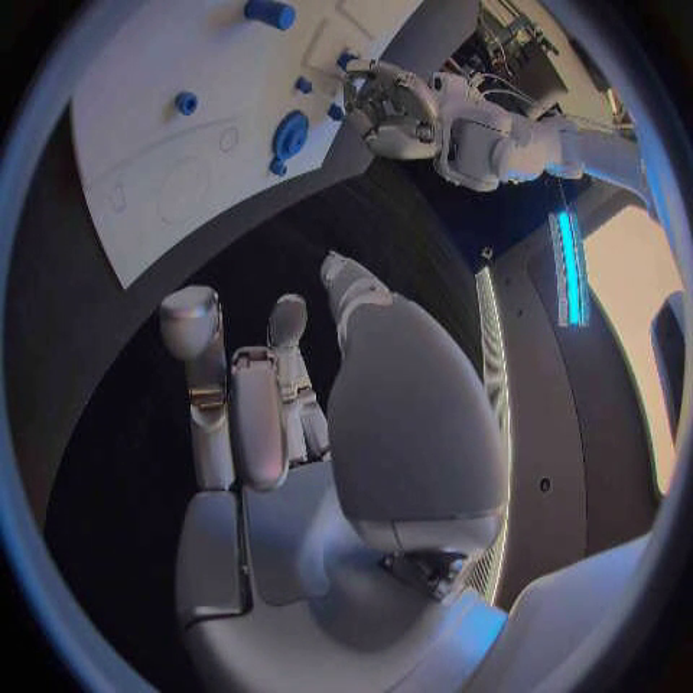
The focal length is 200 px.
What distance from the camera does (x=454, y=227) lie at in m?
2.20

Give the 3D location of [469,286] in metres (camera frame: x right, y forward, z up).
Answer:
(1.654, 2.133, 0.607)

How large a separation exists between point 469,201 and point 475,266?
0.78 m

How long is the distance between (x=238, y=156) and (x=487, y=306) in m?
2.54

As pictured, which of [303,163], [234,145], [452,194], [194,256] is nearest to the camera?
[234,145]

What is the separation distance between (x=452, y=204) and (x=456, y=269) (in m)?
0.74

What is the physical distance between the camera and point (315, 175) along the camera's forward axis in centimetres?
38.9

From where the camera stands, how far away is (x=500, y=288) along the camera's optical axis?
185.1cm

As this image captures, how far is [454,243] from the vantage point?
2.25 m

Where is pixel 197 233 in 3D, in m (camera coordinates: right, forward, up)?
(-0.190, 0.201, 0.120)

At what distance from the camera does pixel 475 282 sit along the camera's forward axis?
2330 mm

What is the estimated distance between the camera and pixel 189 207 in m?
0.15

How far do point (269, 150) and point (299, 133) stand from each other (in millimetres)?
45

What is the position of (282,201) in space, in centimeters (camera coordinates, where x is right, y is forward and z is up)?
(-12.2, 35.7, 24.3)

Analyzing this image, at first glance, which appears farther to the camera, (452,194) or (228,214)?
(452,194)

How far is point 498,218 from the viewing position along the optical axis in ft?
6.00

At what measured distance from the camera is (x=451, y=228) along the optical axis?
7.324 feet

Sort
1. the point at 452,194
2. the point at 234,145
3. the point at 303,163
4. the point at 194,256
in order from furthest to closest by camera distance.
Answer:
the point at 452,194
the point at 303,163
the point at 194,256
the point at 234,145

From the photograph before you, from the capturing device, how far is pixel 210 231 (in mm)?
225

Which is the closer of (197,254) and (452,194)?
(197,254)

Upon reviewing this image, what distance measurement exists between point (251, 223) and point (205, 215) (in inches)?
5.35

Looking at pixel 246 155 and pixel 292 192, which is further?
pixel 292 192

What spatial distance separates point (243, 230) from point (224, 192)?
0.12 meters
